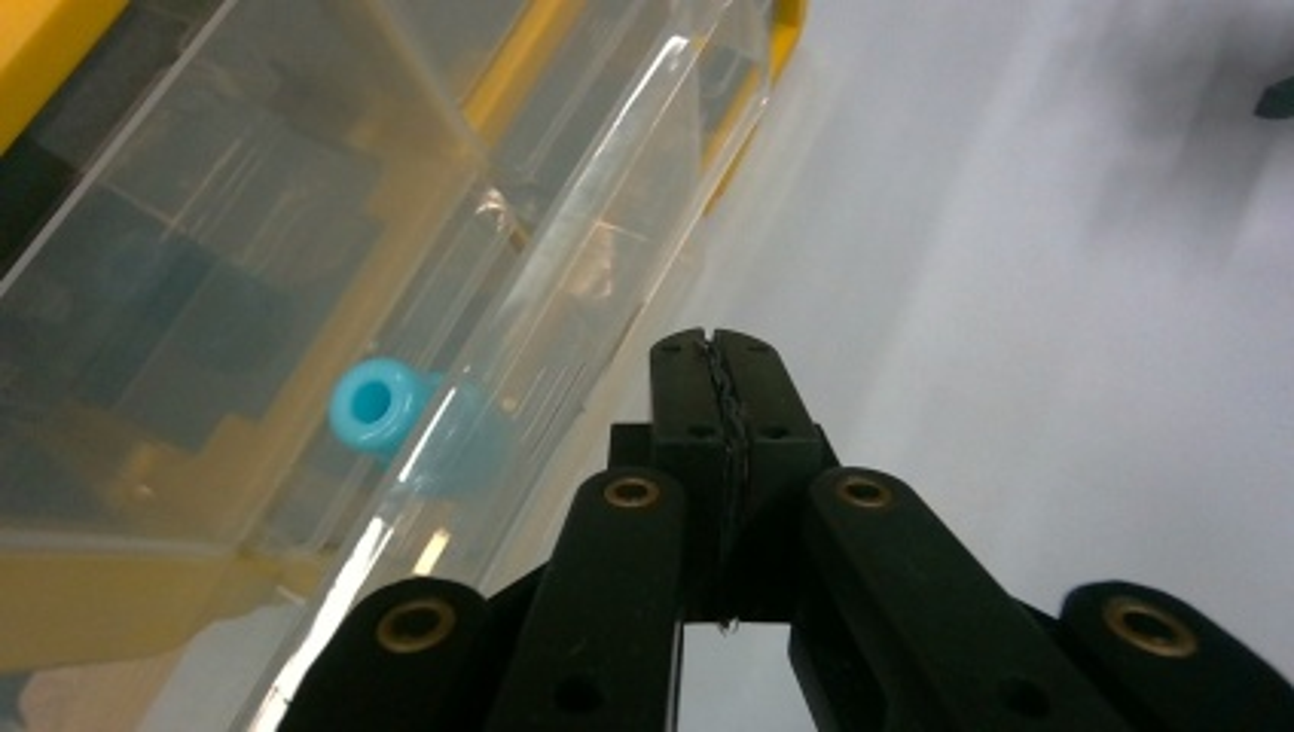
the depth at the small teal cylinder? Tell me briefly.
The camera sees the small teal cylinder at a depth of 5 inches.
